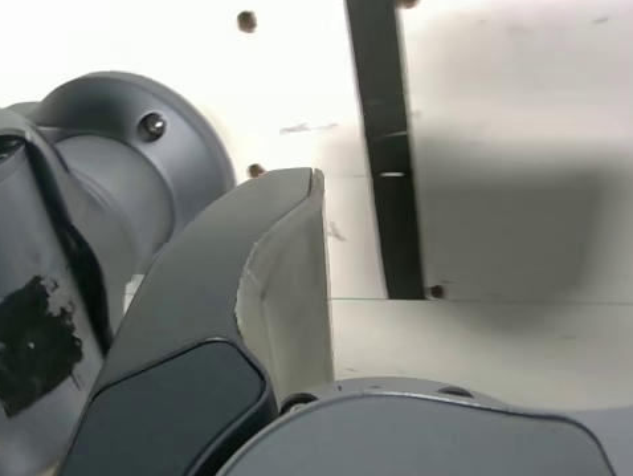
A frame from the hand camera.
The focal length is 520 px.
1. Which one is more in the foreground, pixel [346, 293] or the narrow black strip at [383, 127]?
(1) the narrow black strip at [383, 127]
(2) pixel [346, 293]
1
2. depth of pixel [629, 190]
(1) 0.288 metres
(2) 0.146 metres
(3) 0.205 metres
3
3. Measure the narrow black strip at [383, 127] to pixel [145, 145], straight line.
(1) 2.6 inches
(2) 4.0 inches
2
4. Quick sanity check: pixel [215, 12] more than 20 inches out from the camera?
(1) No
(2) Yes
1
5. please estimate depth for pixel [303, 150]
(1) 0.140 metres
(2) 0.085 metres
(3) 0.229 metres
3
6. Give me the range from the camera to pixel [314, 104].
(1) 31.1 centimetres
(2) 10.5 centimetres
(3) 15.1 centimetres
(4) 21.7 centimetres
4
